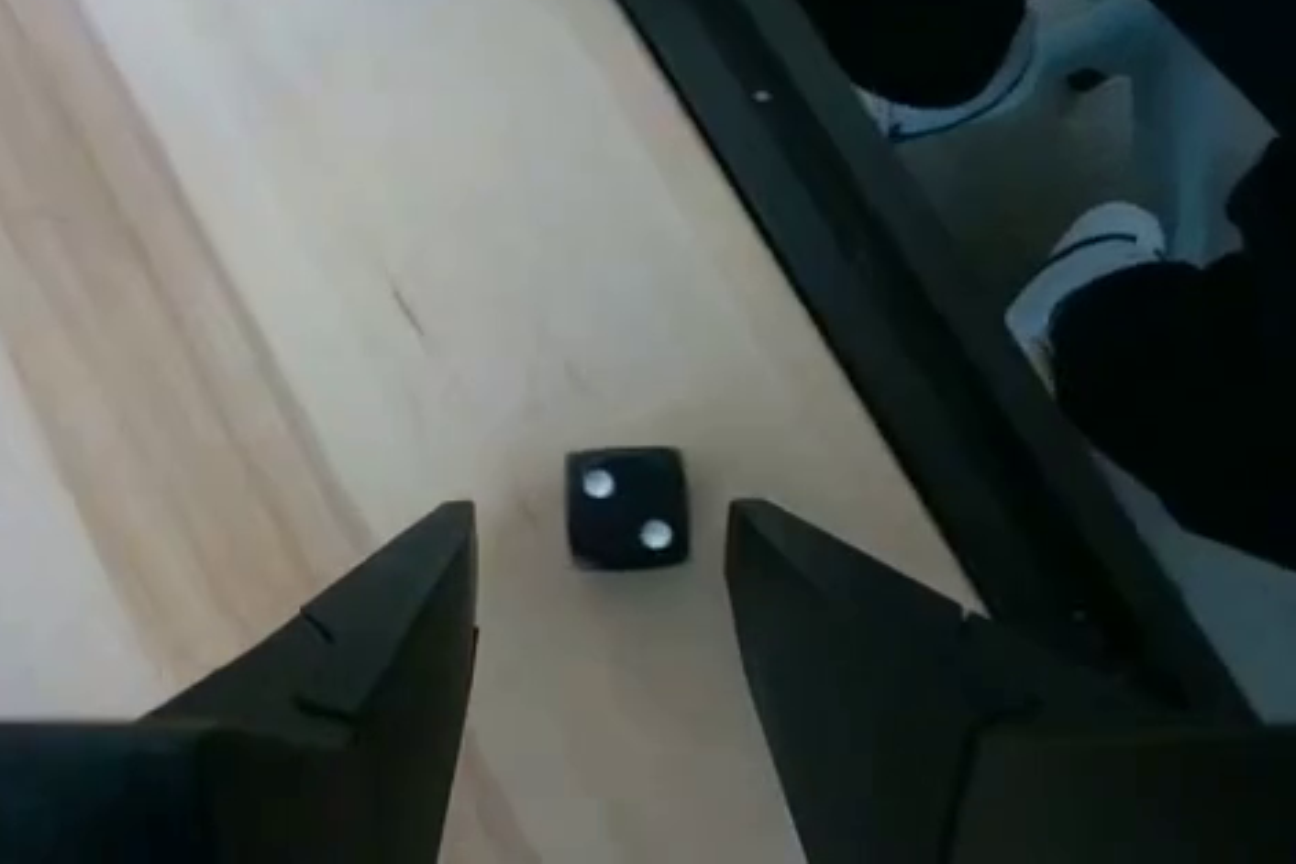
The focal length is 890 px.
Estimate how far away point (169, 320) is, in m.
0.118
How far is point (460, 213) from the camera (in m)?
0.117
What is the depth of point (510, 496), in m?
0.112
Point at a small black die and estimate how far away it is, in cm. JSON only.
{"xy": [620, 480], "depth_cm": 10.6}
